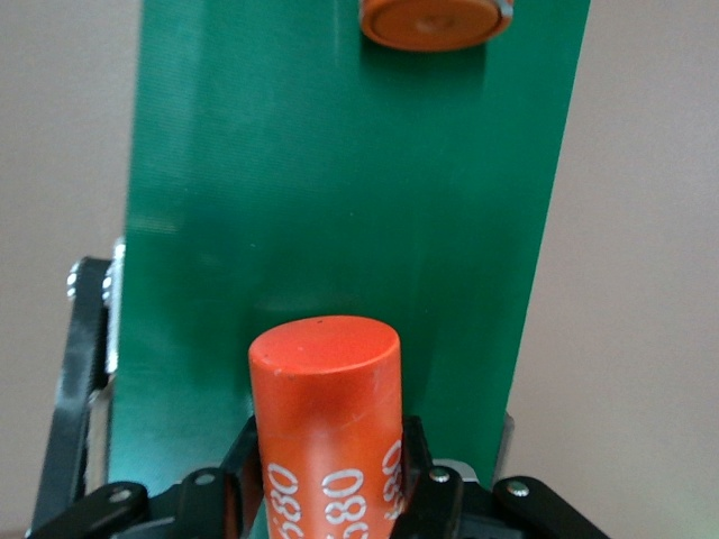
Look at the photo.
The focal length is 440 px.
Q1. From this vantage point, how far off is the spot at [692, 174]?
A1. The spot at [692, 174] sits about 262 millimeters away.

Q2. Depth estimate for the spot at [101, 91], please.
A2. Close to 197 millimeters.

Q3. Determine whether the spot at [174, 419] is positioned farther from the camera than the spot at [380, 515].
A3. Yes

